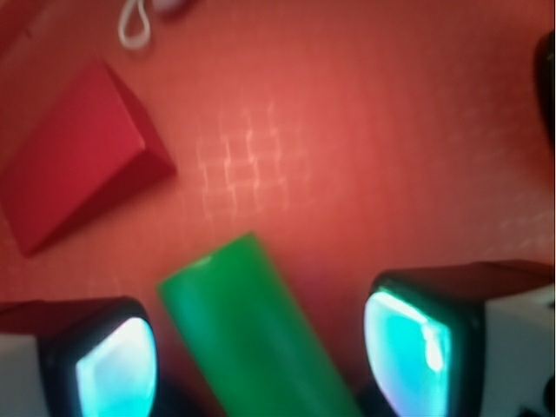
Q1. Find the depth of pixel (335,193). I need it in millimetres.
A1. about 109 mm

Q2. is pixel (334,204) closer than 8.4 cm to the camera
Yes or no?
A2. no

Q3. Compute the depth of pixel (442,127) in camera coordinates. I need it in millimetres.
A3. about 111 mm

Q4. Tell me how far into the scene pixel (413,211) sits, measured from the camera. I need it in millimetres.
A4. about 108 mm

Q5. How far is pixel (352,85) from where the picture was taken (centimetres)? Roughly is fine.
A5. about 11 cm

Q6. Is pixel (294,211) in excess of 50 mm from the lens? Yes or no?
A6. yes

